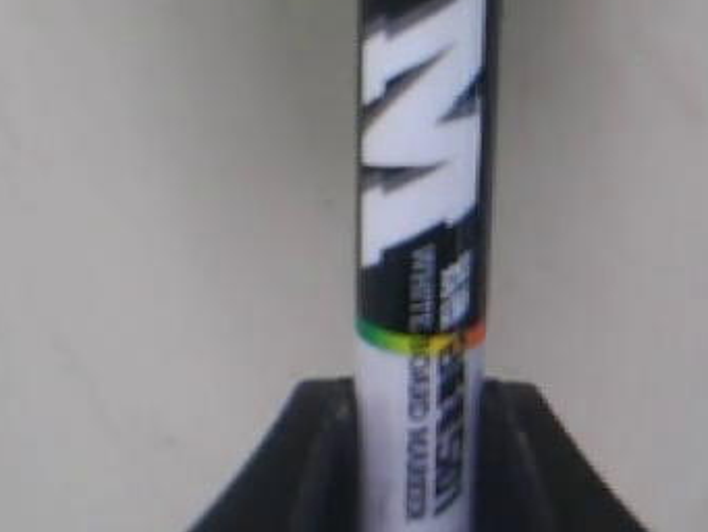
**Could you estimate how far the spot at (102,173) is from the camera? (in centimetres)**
16.0cm.

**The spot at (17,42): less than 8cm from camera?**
Nope.

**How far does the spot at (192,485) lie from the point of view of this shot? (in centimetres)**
19.2cm.

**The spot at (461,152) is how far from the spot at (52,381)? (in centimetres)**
10.4cm.

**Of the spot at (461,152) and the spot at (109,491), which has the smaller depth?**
The spot at (461,152).

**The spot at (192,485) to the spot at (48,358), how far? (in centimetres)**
3.6cm.

